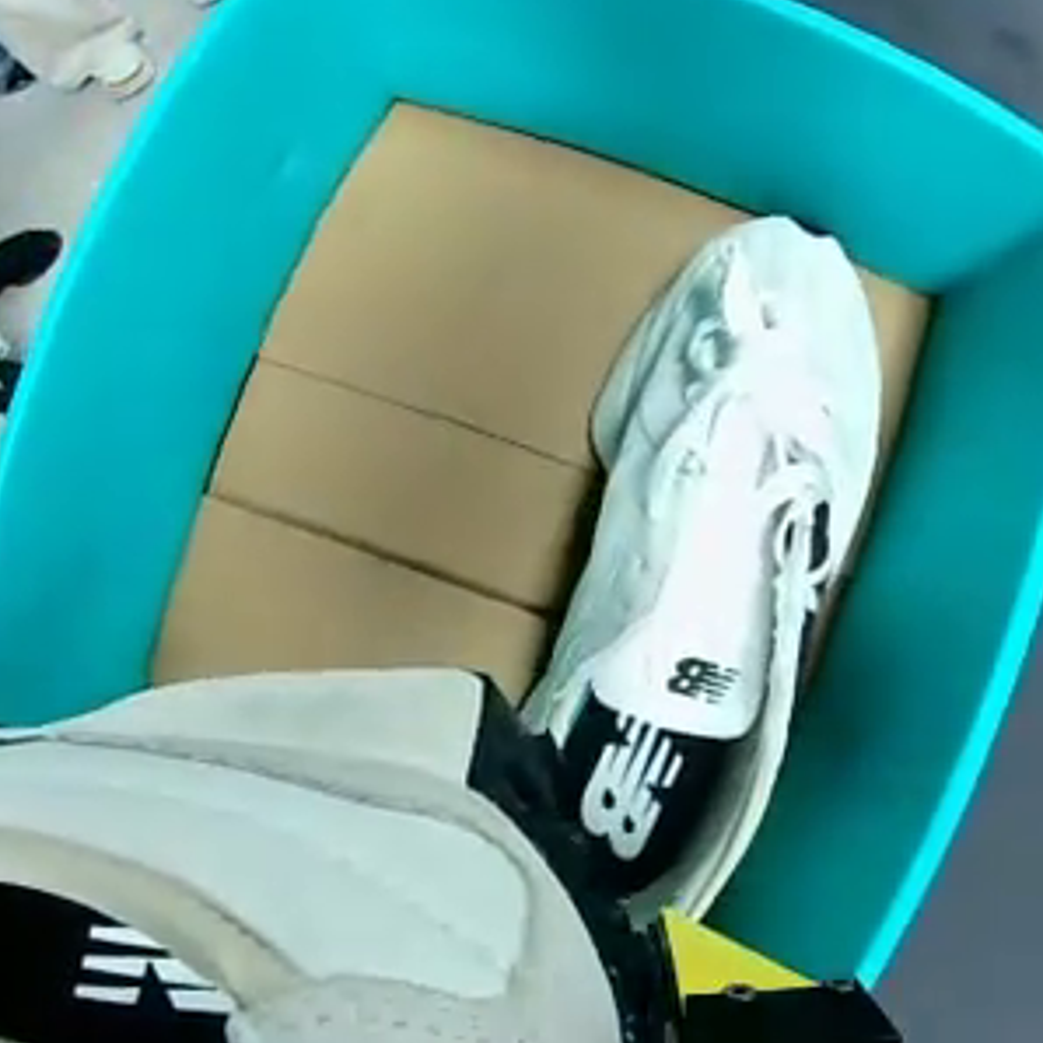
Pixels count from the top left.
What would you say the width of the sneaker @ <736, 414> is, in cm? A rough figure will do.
7 cm, roughly.
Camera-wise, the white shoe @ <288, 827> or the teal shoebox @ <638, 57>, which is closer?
Looks like the white shoe.
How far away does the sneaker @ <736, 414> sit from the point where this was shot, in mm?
The sneaker @ <736, 414> sits about 215 mm away.
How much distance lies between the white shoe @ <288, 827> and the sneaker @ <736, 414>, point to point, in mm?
Looks like 180 mm.
